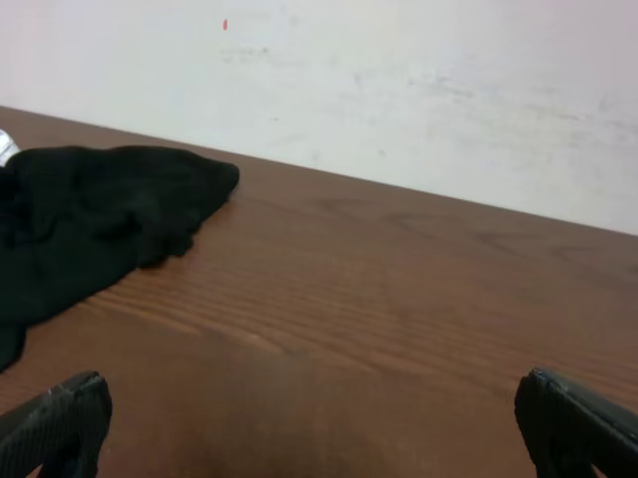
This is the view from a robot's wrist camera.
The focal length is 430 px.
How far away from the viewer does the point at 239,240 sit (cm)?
Approx. 43.9cm

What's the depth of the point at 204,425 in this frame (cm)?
Approx. 26.2cm

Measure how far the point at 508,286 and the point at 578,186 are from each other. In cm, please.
Approx. 24.6cm

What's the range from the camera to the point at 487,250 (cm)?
Approx. 51.1cm

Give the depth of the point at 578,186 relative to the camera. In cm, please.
Approx. 59.4cm

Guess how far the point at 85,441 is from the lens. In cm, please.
Approx. 8.5cm

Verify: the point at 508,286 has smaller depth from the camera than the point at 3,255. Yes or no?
No

